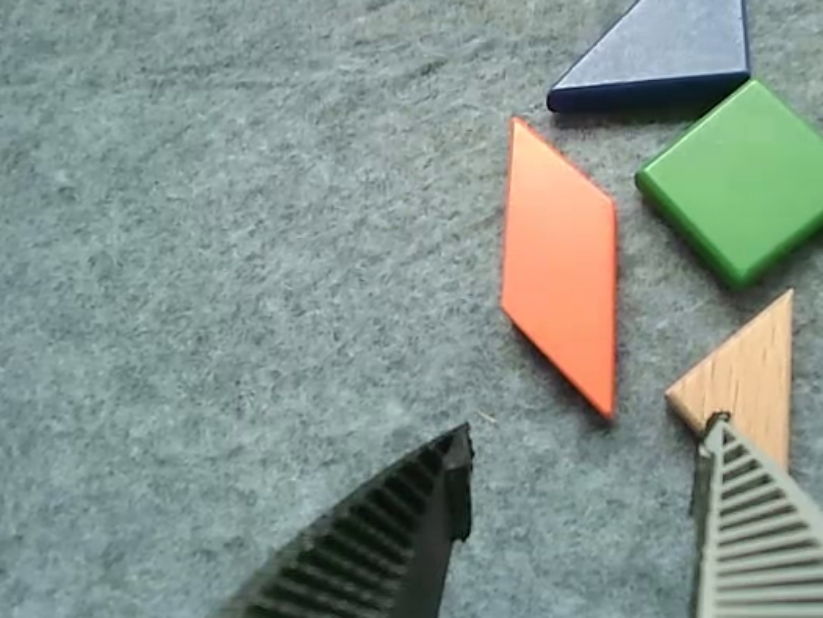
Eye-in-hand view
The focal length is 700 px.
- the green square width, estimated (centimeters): 4
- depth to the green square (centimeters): 15
